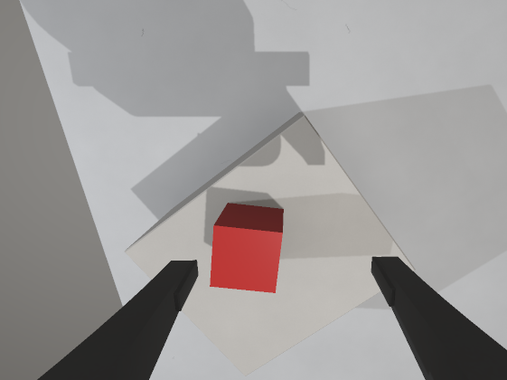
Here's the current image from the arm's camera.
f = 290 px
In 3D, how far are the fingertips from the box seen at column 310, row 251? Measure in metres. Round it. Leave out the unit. 0.08
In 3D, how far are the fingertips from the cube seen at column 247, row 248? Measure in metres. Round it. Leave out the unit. 0.04
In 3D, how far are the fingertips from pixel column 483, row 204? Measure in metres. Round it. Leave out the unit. 0.22
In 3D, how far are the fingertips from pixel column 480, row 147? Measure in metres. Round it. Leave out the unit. 0.21
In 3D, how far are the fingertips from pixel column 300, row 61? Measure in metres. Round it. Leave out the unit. 0.17
